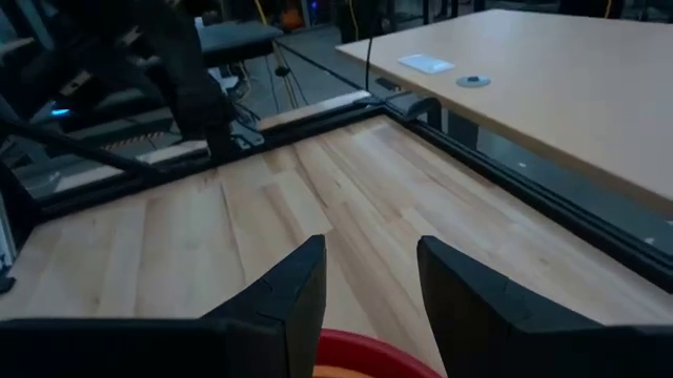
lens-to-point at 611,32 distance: 945mm.
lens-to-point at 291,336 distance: 61mm.
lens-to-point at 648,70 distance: 688mm.
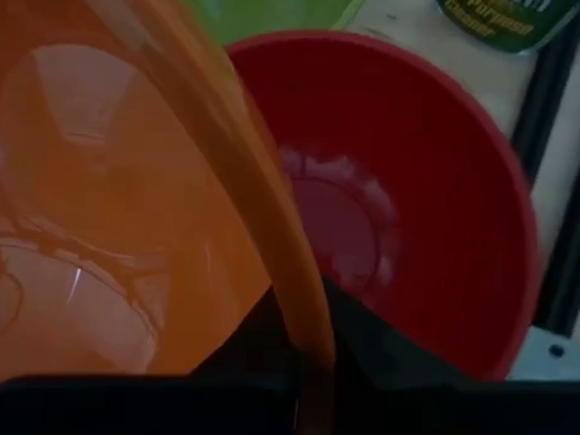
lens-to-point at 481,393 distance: 36mm.
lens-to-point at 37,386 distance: 33mm.
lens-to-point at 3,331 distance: 153mm.
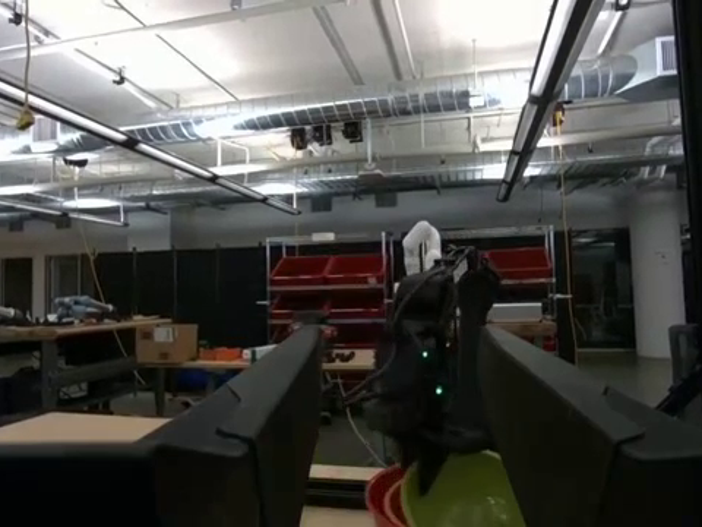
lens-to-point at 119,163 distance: 4974mm.
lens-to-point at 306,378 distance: 82mm.
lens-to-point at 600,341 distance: 4742mm.
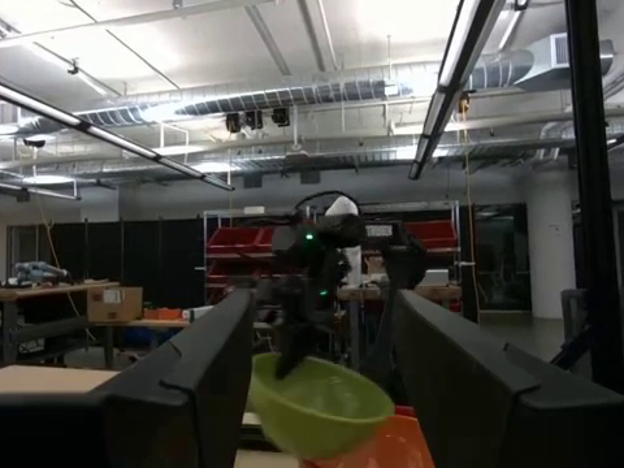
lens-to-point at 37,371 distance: 1226mm.
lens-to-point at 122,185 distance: 5286mm.
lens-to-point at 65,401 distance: 33mm.
